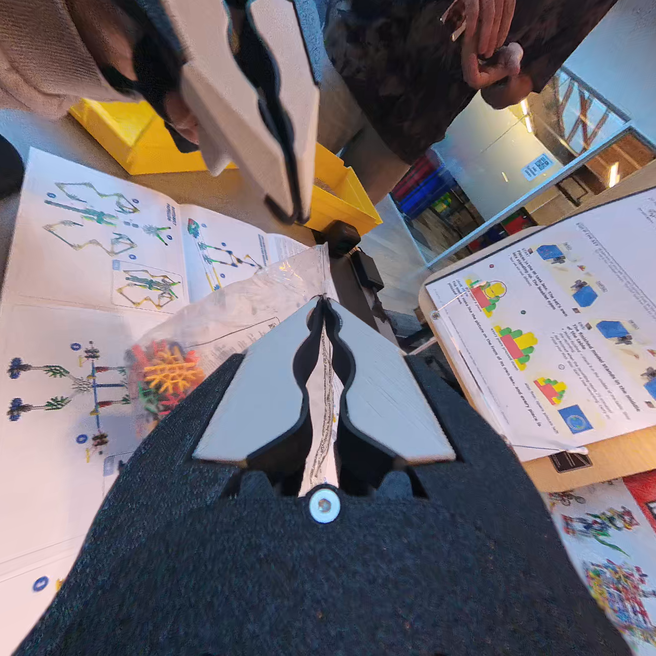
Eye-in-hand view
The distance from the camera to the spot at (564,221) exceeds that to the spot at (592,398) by 0.065 m.
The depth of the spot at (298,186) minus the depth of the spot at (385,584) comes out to 0.082 m.
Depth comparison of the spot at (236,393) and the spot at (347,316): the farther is the spot at (347,316).
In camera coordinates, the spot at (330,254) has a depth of 0.659 m.
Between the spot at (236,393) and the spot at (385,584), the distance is 0.056 m.
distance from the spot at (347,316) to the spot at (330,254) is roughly 0.568 m
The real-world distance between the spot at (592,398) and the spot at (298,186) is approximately 0.440 m.
